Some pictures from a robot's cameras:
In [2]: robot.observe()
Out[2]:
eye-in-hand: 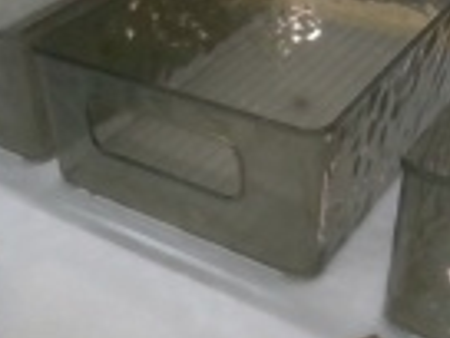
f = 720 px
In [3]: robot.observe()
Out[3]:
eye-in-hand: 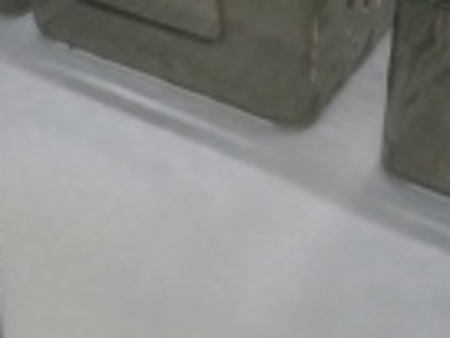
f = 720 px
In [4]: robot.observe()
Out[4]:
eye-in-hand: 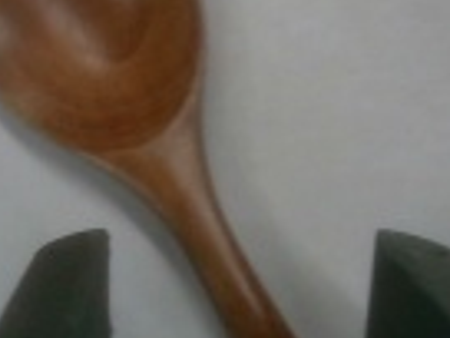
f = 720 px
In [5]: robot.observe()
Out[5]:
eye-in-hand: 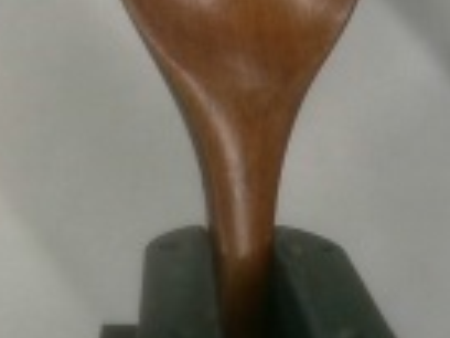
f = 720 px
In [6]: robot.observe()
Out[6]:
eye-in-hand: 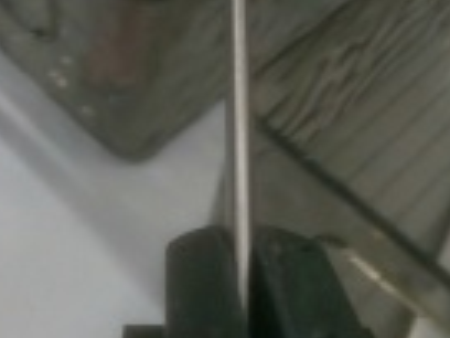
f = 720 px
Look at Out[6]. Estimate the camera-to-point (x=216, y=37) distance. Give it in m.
0.214 meters

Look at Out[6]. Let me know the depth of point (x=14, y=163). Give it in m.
0.231 meters

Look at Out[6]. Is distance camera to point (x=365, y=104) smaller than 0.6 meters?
yes

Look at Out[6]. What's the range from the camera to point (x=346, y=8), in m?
0.183 meters

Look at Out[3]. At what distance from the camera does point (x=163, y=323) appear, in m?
0.235 meters

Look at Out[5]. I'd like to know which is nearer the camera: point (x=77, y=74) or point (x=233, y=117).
point (x=233, y=117)

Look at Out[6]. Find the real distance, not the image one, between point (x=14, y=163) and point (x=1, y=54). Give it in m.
0.045 meters

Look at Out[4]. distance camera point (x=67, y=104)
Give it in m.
0.113 meters

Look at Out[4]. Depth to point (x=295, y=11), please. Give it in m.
0.138 meters

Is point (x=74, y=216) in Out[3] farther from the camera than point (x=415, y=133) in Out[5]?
yes

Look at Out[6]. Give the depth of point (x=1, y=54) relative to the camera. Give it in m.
0.251 meters

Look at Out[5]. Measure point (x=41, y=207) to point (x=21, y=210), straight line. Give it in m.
0.005 meters

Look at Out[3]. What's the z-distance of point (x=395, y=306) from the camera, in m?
0.232 meters

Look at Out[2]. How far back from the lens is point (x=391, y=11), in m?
0.509 meters

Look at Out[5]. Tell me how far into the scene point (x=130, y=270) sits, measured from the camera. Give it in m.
0.173 meters

